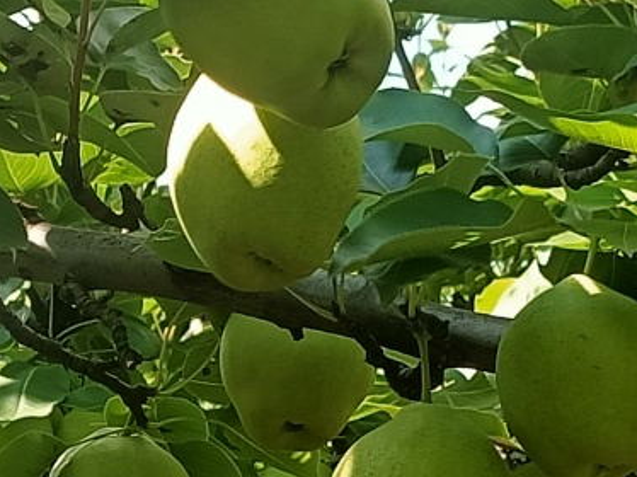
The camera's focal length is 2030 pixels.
> Can you tell how far the green pear seen at column 259, row 188 is from the camera in m? Reply in plain English.
The camera depth at the green pear seen at column 259, row 188 is 0.740 meters.
> Find the distance between the small branch seen at column 60, row 350 and the camera. (in m) Reply in plain English.
The distance between the lens and the small branch seen at column 60, row 350 is 0.998 meters.
> Can you estimate how far the green pear seen at column 259, row 188 is from the small branch seen at column 60, row 350 in m? Reply in plain English.
distance from the small branch seen at column 60, row 350 to the green pear seen at column 259, row 188 is roughly 0.275 meters
> Less than 1 meter between the lens and pixel column 239, row 201? Reply YES or NO.
YES
> Distance from pixel column 239, row 201 to pixel column 268, row 377 in m? Reply in plain English.
The distance separating pixel column 268, row 377 and pixel column 239, row 201 is roughly 0.200 meters.
> Estimate the camera's range to pixel column 193, row 184. (in m) Reply in plain English.
From the lens, pixel column 193, row 184 is about 0.757 meters away.
> More than 0.46 meters between the camera and pixel column 268, row 377? Reply YES or NO.
YES
> Give me the range from the camera to pixel column 106, row 271. (in m) Reply in plain English.
In this image, the depth of pixel column 106, row 271 is roughly 0.917 meters.
